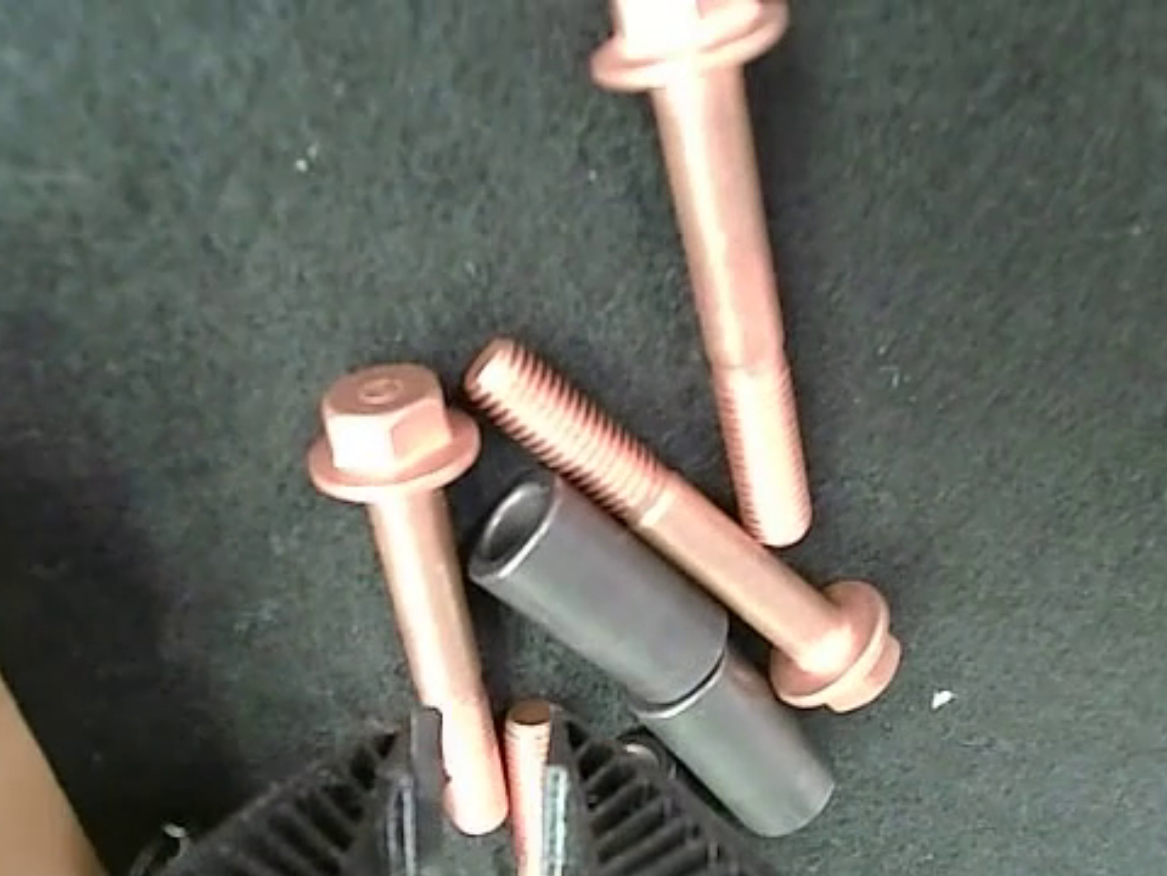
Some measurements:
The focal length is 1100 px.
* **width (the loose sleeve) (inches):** 0.8
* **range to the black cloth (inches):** 6.6
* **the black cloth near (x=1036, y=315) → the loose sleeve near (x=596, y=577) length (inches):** 3.0
